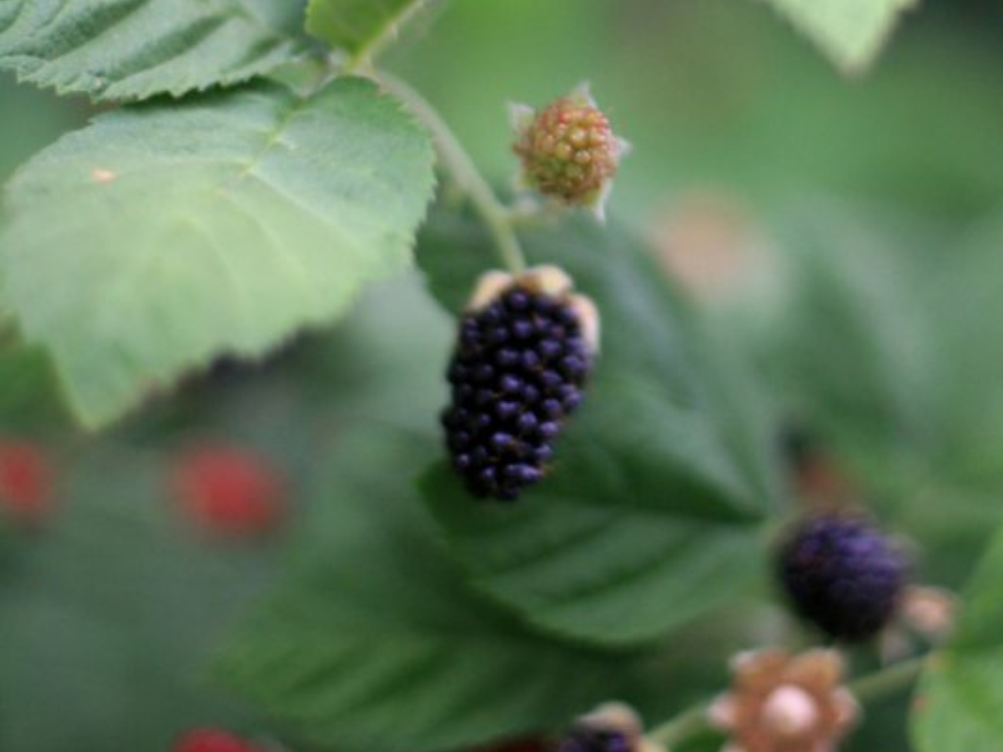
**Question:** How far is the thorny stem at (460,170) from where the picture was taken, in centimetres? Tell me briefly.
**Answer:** The range from the camera to the thorny stem at (460,170) is 27.7 cm.

